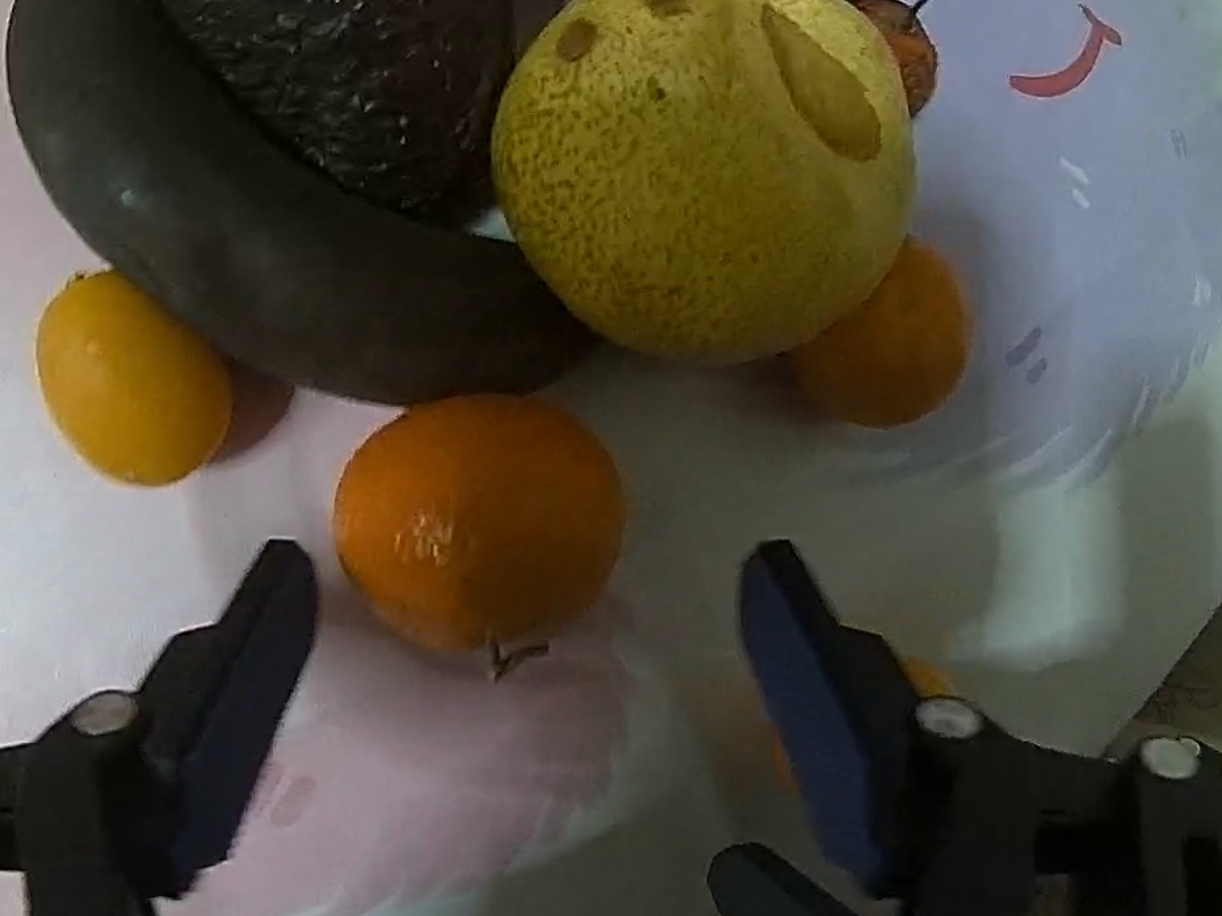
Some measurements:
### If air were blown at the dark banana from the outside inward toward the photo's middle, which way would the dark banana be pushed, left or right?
right

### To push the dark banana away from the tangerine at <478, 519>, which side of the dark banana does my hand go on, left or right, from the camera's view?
right

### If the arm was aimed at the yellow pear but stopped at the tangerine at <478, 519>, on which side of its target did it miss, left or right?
left

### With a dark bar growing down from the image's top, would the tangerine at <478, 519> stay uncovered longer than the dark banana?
yes

